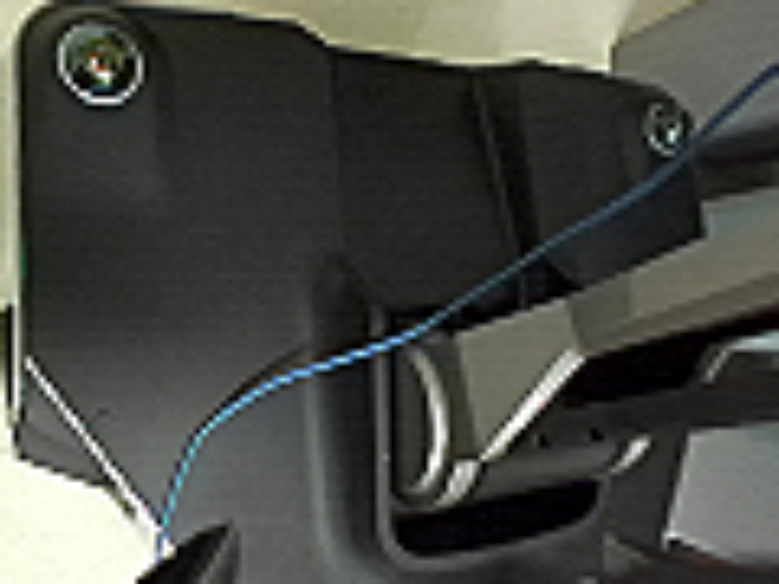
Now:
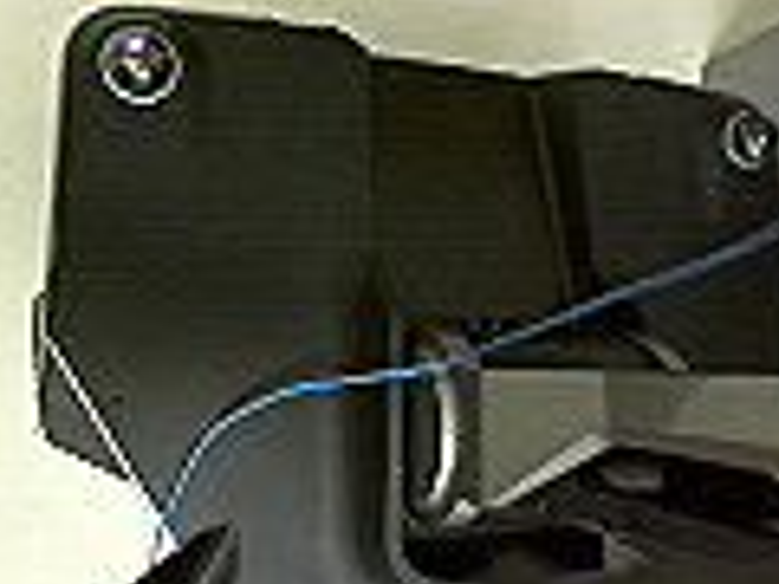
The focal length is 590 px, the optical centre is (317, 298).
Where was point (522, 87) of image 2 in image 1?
[466, 78]
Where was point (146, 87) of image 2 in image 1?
[108, 87]
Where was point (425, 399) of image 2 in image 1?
[410, 385]
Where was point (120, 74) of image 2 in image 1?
[80, 73]
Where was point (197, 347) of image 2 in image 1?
[181, 351]
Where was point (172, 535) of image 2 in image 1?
[168, 539]
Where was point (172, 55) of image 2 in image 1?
[132, 52]
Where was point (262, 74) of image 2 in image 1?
[226, 70]
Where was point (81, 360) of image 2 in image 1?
[61, 376]
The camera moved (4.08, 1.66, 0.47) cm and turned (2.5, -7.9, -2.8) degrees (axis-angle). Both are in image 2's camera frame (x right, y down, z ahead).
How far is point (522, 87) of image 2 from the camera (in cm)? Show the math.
Match in image 1: (466, 78)
Lens distortion: small
Corrected for the turn = (466, 78) rotated by (-2.5, 7.9, 2.8) degrees = (564, 107)
Disparity in x = 564 - 522 = 42 px
Pixels from centre = 564 - 317 = 247 px
Depth = (focal length * move right - pixels from centre * move ahead) / disparity = (590 * 4.08 - 247 * 0.47) / 42 = (2407.2 - 116.09) / 42 = 2291.11 / 42 = 54.6 cm
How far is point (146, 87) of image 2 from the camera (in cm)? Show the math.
Match in image 1: (108, 87)
Lens distortion: small
Corrected for the turn = (108, 87) rotated by (-2.5, 7.9, 2.8) degrees = (207, 115)
Disparity in x = 207 - 146 = 61 px
Pixels from centre = 207 - 317 = -110 px
Depth = (focal length * move right - pixels from centre * move ahead) / disparity = (590 * 4.08 - (-110) * 0.47) / 61 = (2407.2 - (-51.7)) / 61 = 2458.9 / 61 = 40.3 cm
